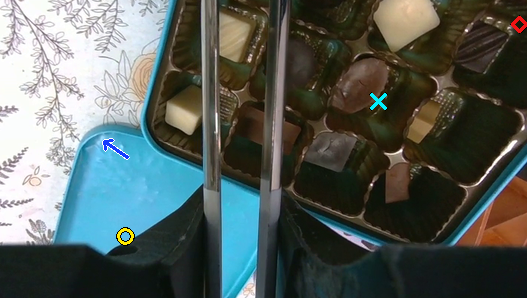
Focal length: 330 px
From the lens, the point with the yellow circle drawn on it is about 26.8 cm away.
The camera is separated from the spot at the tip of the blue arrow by 22.2 cm.
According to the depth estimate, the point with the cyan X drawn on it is 19.6 cm from the camera.
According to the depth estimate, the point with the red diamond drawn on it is 15.8 cm from the camera.
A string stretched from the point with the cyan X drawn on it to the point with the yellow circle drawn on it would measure 22.0 cm.
